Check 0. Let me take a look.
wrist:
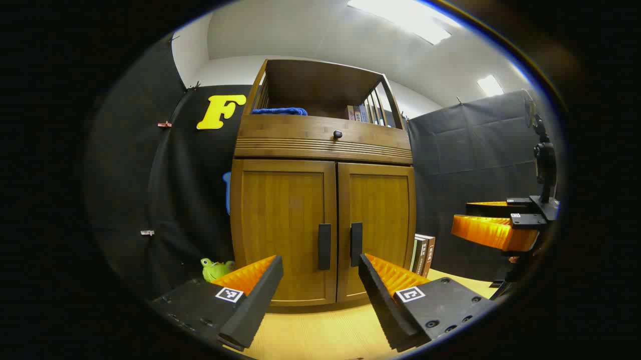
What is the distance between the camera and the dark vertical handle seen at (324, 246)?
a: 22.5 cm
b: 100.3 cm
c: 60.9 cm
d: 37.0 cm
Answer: d
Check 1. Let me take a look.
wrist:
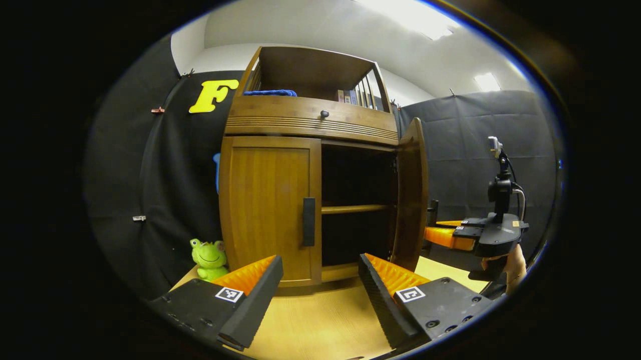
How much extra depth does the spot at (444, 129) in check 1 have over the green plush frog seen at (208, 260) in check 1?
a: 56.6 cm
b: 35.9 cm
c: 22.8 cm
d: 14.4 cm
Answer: a
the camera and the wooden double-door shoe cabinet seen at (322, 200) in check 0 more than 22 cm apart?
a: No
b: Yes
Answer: b
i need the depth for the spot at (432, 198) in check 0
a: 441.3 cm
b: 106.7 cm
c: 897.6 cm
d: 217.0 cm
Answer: b
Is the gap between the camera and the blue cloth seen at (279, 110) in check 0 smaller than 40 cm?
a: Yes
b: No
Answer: b
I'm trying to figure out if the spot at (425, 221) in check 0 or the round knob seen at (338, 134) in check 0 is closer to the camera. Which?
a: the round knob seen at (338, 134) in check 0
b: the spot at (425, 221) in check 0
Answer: a
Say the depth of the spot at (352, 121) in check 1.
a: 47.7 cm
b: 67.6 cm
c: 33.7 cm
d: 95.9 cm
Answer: a
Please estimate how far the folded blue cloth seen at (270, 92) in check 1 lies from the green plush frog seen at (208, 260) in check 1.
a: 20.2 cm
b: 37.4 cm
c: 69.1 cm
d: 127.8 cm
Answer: c
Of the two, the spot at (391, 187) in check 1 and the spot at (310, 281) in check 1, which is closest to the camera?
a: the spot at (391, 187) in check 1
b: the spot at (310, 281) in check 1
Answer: b
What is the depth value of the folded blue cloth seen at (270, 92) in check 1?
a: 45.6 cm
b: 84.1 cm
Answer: a
